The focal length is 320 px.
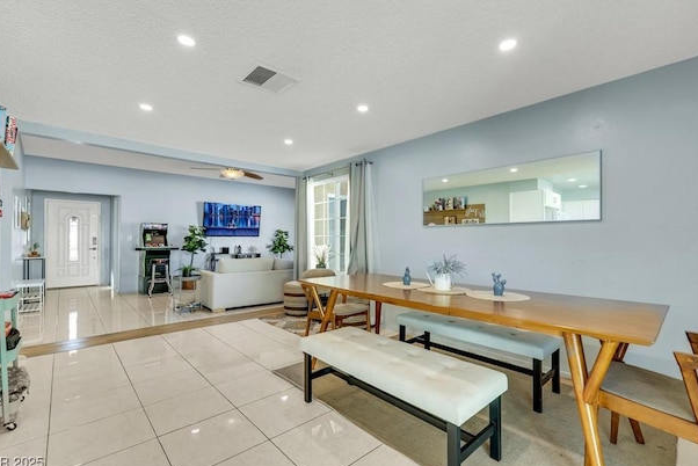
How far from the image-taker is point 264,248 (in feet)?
30.4

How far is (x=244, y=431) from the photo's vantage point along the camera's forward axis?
2.05 m

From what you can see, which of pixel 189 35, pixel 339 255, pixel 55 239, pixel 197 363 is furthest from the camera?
pixel 55 239

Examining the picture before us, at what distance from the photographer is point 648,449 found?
75.0 inches

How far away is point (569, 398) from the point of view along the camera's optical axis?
254 centimetres

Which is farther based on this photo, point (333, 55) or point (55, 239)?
point (55, 239)

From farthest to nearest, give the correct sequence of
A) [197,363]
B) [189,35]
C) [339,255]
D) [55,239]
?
[55,239]
[339,255]
[197,363]
[189,35]

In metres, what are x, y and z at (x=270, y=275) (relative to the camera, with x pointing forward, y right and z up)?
(5.77, -1.40, -0.75)

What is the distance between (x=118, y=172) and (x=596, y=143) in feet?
26.8

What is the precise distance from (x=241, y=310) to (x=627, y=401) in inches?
196

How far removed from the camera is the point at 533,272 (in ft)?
10.3

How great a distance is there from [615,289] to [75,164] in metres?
8.67

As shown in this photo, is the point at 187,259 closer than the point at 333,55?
No

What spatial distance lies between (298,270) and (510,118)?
168 inches

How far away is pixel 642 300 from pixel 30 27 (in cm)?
469

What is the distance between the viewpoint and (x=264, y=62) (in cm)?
242

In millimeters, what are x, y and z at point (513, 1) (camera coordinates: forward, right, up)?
(1784, 912, 1287)

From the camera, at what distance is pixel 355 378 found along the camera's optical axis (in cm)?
214

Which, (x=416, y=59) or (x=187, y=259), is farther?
(x=187, y=259)

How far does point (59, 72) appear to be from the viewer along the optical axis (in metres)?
2.57

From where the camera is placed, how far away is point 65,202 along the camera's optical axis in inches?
285

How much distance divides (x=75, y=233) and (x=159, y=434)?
296 inches

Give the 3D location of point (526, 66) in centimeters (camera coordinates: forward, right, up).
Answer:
(246, 136, 127)
